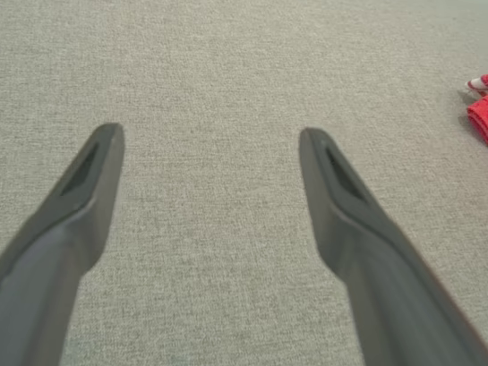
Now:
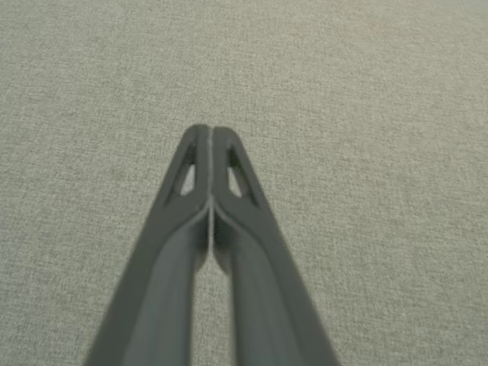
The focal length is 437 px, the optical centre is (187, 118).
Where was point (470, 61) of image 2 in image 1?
[314, 88]
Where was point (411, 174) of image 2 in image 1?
[257, 263]
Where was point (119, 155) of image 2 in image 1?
out of view
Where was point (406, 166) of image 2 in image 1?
[251, 254]
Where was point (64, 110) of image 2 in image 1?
out of view
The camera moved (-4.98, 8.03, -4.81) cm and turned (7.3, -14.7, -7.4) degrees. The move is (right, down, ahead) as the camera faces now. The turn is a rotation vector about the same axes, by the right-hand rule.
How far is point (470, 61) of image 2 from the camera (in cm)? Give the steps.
In image 1: (314, 88)
Lens distortion: too large to triangulate
Estimated depth: about 34.1 cm
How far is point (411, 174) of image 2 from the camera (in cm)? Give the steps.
In image 1: (257, 263)
Lens distortion: small
Corrected for the turn = (257, 263) rotated by (-7.3, 14.7, 7.4) degrees = (361, 359)
Parallax in y = 359 - 174 = 185 px
Pixels from centre = 359 - 118 = 241 px
Depth = (focal length * move down - pixels from centre * move ahead) / parallax = (437 * 8.03 - 241 * (-4.81)) / 185 = (3509.11 - (-1159.21)) / 185 = 4668.32 / 185 = 25.2 cm
